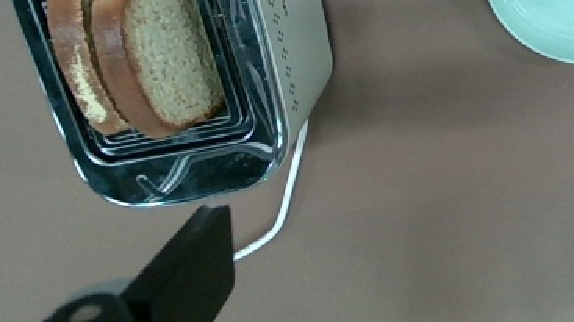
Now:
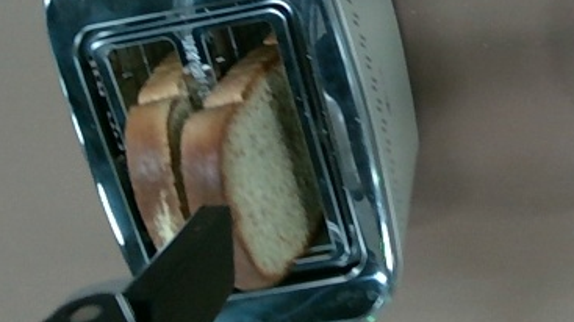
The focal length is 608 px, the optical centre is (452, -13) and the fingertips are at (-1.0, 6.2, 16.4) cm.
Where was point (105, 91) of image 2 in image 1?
out of view
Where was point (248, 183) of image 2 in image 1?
[150, 46]
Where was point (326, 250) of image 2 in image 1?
[224, 119]
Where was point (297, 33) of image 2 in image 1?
out of view
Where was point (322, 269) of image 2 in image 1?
[221, 134]
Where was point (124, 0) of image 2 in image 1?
out of view
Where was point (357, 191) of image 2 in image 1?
[246, 65]
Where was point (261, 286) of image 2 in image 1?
[162, 135]
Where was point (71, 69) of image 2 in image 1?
out of view
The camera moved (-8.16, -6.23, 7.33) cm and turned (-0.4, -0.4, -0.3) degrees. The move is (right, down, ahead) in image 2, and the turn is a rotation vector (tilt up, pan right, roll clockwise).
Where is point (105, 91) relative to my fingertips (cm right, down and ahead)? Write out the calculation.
Match in image 1: out of view, so can't triangulate
Depth ≈ 31.2 cm
Right of the camera ≈ -18.0 cm
Down from the camera ≈ 5.4 cm
From the fingertips = (right, down, depth) − fingertips = (-18.0, 5.4, 31.2) − (-1.0, 6.2, 16.4) = (-17.0, -0.8, 14.8) cm
Between the fingers? no
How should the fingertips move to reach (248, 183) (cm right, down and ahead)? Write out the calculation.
Match in image 1: (150, 46)
Lens distortion: small
Without the rotation = (150, 46) rotated by (0.4, 0.4, 0.3) degrees = (155, 40)
Parallax in y = 40 − 183 = -143 px
Pixels from centre = 40 − (-13) = 53 px
Depth = (focal length × move down − pixels from centre × move ahead) / parallax = (608 × (-6.23) − 53 × 7.33) / (-143) = (-3787.84 − 388.49) / (-143) = -4176.33 / (-143) = 29.2 cm
Right of the camera = (x − centre x) × depth / focal length = (248 − 452) × 29.2 / 608 = -9.8 cm
Down from the camera = (y − centre y) × depth / focal length = (183 − (-13)) × 29.2 / 608 = 9.4 cm
From the fingertips = (right, down, depth) − fingertips = (-9.8, 9.4, 29.2) − (-1.0, 6.2, 16.4) = (-8.8, 3.2, 12.8) cm
Between the fingers? no
